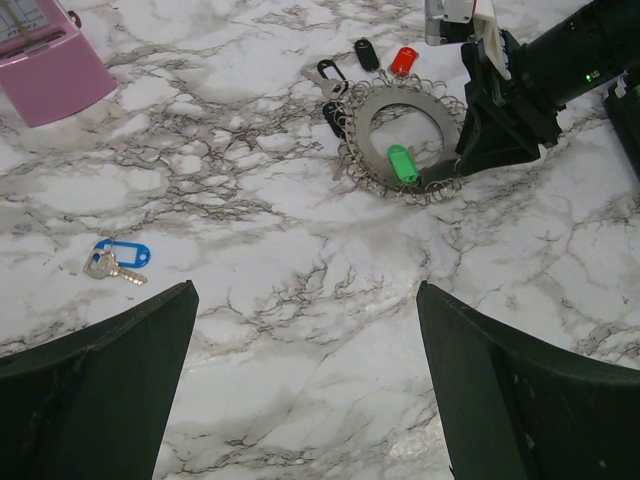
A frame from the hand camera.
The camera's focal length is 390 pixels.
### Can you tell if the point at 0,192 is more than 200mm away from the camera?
Yep.

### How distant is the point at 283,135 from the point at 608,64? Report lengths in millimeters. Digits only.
281

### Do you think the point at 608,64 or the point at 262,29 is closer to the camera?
point at 608,64

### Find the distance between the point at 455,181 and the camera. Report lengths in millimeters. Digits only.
424

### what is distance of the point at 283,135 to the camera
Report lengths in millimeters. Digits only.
413

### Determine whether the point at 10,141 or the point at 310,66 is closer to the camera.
point at 10,141

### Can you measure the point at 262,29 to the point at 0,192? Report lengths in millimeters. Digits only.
322

